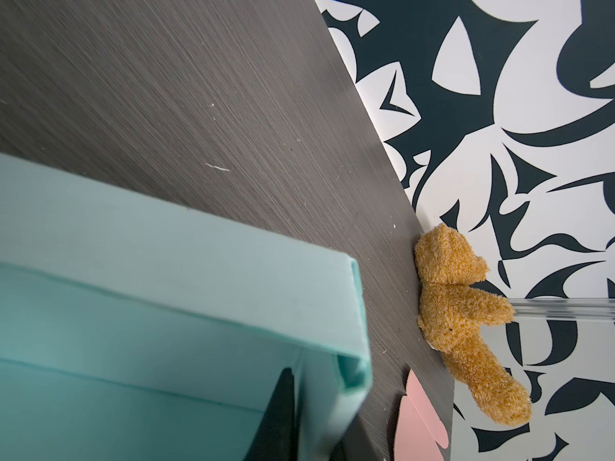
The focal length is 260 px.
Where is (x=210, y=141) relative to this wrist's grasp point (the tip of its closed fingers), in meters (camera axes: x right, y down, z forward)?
(-0.089, -0.127, 0.143)

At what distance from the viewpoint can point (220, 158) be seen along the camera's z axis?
0.24m

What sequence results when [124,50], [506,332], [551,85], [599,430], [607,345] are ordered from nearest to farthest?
[124,50], [551,85], [599,430], [607,345], [506,332]

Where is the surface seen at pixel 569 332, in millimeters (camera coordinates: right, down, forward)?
(617, 224, 594)

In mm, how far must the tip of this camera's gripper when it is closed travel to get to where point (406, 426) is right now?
411

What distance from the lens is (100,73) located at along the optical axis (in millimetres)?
184

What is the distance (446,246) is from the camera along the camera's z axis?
0.45 metres

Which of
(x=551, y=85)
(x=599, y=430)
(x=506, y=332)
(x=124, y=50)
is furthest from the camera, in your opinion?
(x=506, y=332)

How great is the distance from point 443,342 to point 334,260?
488 millimetres

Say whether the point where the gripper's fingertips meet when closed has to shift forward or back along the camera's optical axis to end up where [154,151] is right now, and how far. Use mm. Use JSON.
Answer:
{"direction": "forward", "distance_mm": 107}

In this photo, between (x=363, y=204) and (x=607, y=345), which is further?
(x=607, y=345)

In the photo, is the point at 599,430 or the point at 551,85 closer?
the point at 551,85

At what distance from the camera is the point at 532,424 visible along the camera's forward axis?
20.74 inches

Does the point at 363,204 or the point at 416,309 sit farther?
the point at 416,309

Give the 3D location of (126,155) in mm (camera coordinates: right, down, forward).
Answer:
(-129, -50, 187)

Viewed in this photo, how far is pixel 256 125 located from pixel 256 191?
0.228ft

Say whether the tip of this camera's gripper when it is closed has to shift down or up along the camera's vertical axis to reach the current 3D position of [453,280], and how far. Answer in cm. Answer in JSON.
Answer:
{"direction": "down", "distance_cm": 3.3}

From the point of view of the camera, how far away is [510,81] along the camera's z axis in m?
0.41

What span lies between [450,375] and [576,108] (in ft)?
1.76

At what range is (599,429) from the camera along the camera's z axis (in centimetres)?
47.2

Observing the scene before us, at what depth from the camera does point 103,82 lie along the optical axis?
18.5 centimetres

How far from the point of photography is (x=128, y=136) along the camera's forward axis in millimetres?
191

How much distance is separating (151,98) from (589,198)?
699 millimetres

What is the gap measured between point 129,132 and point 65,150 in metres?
0.04

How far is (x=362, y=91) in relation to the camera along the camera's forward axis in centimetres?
50.1

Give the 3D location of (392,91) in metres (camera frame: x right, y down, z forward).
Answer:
(0.159, -0.244, 0.483)

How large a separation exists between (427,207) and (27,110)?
0.64 meters
